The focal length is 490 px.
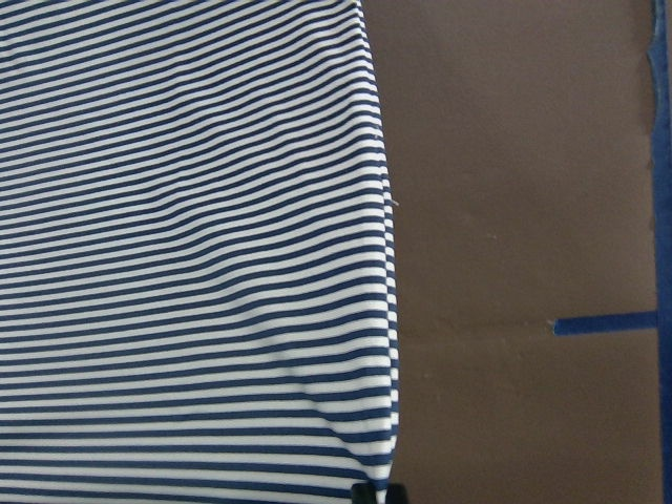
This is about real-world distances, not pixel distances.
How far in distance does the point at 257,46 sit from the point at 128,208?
113 mm

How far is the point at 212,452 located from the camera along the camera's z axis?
0.202m

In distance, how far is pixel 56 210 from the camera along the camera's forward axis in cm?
27.3

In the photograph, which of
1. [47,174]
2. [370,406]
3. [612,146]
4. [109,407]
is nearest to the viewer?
[370,406]

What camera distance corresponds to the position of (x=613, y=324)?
0.863 feet

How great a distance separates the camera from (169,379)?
0.222 metres

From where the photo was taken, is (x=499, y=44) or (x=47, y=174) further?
(x=47, y=174)

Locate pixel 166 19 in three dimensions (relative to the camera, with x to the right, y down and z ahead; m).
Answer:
(-0.099, -0.134, 0.281)

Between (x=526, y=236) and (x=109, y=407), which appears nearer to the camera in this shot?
(x=109, y=407)

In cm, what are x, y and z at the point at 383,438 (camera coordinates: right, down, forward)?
(1.7, 6.9, 17.8)

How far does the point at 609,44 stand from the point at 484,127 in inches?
2.84

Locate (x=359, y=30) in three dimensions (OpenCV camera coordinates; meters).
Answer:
(0.011, -0.110, 0.244)

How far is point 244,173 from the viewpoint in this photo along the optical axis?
0.248 metres

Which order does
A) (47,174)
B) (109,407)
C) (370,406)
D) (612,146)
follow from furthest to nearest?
(47,174)
(612,146)
(109,407)
(370,406)

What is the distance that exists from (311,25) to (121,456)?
229 millimetres

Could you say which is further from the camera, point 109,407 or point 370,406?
point 109,407

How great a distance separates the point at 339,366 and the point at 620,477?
19.6 centimetres

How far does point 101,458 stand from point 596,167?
0.921 feet

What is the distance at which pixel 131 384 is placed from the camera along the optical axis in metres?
0.227

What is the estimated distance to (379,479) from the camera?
0.178 meters

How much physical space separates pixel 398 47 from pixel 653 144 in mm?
141

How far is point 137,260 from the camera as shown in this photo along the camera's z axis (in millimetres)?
250

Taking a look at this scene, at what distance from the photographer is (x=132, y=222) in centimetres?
25.8
